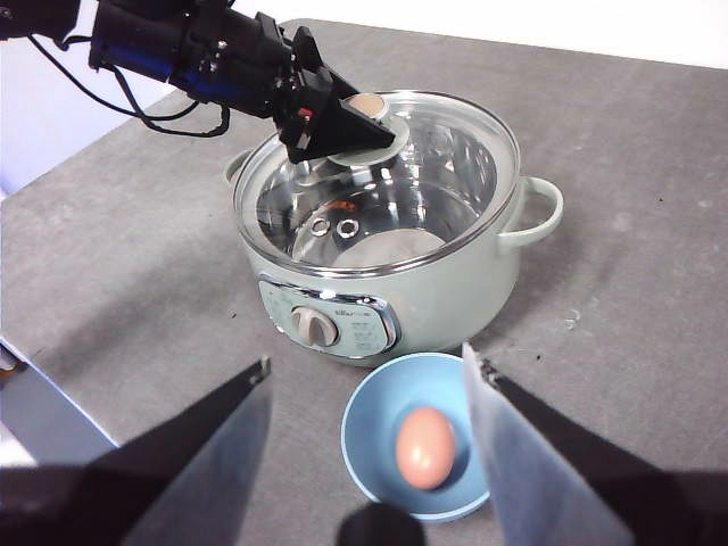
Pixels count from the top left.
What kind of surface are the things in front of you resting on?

They are resting on a flat, gray surface.

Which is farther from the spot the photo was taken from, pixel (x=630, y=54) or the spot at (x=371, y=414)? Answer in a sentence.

Between pixel (x=630, y=54) and the spot at (x=371, y=414), the greater distance from the camera belongs to pixel (x=630, y=54).

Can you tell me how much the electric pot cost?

No, I can't tell its price.

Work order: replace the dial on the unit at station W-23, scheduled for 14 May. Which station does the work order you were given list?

The work order lists station W-23.

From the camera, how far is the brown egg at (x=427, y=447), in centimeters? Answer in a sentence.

The brown egg at (x=427, y=447) lies at roughly 36.2 centimeters from the camera.

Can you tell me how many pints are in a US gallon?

Eight pints.

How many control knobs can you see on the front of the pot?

Just one.

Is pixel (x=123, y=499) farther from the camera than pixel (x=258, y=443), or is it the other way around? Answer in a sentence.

Of the two, pixel (x=123, y=499) and pixel (x=258, y=443), the farther is pixel (x=258, y=443).

